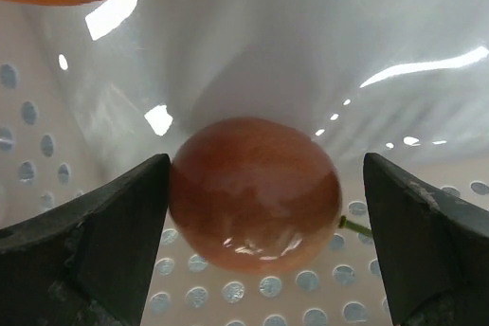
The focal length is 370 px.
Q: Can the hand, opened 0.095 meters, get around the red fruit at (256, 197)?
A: yes
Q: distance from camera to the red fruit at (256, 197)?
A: Approximately 120 millimeters.
